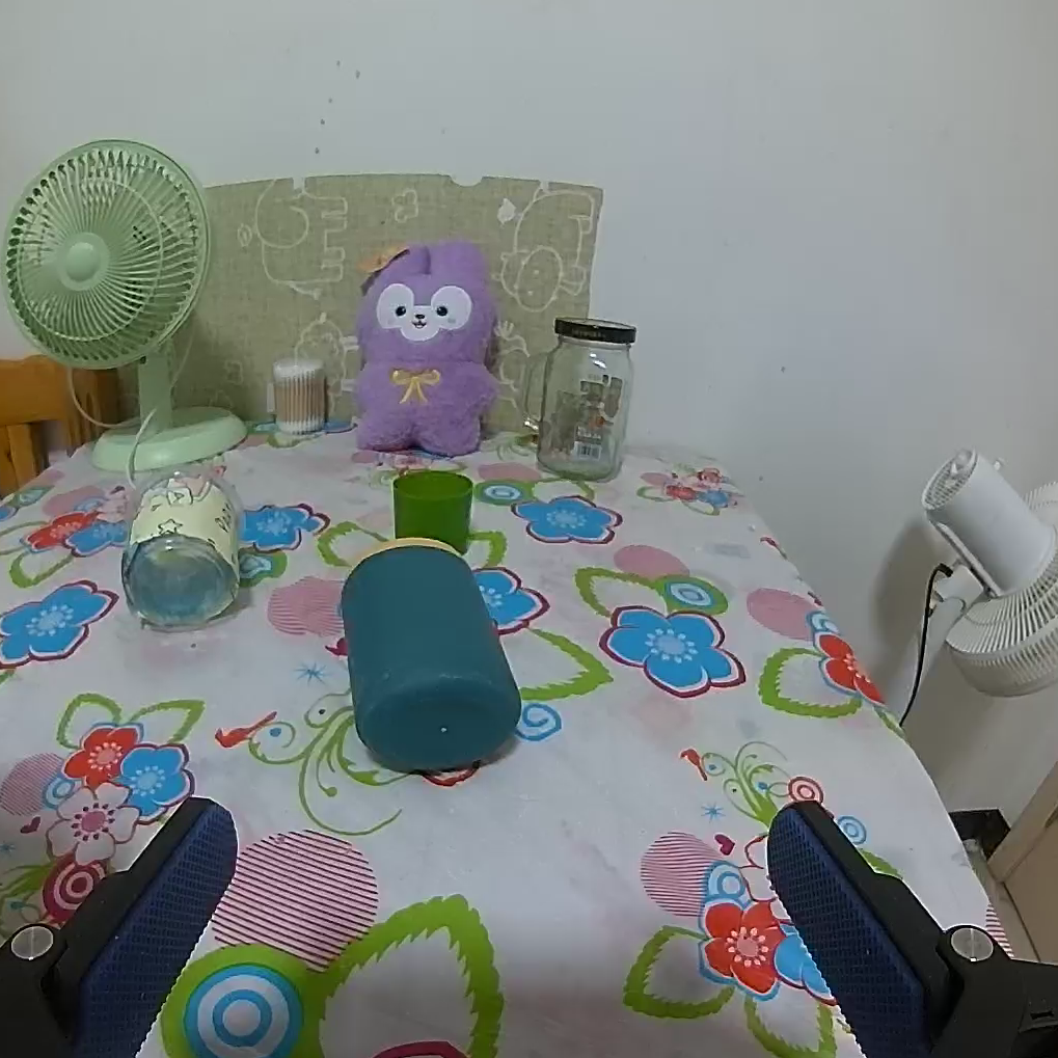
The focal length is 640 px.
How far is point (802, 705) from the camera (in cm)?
31.0
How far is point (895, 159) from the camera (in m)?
0.48
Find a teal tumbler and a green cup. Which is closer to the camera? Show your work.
Teal tumbler: at (433, 689), depth ≈ 23.2 cm
Green cup: at (433, 502), depth ≈ 39.5 cm
Compare the depths: 23.2 < 39.5
Answer: teal tumbler
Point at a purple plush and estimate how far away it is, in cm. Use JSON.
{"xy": [428, 389], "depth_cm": 56.9}
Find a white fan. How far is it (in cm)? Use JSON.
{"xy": [1045, 581], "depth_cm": 50.0}
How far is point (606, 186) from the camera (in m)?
0.55
